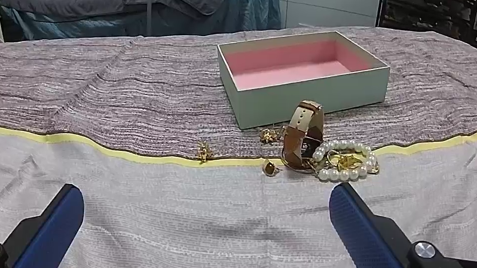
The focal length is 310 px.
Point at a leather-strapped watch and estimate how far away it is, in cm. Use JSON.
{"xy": [305, 129], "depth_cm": 25.0}
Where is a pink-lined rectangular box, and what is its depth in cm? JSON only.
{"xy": [267, 76], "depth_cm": 44.2}
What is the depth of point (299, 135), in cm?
25.1
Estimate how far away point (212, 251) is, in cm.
19.4
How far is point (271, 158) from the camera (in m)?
0.288
